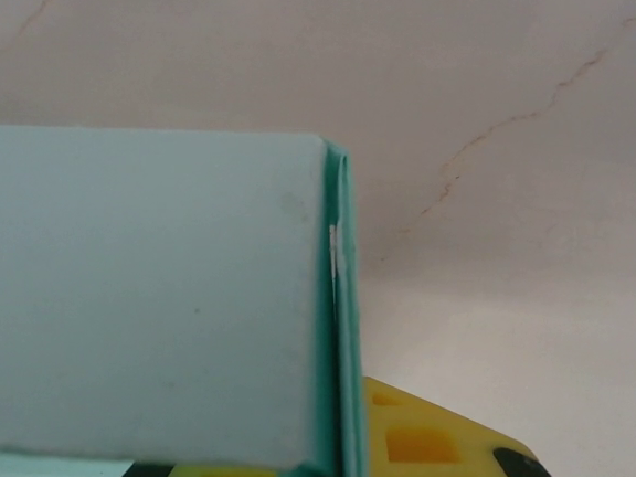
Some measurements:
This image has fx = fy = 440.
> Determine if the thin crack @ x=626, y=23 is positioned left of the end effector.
nope
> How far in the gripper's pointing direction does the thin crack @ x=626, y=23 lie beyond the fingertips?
3.5 inches
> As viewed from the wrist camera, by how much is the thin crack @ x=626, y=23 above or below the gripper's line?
up by 2.9 inches
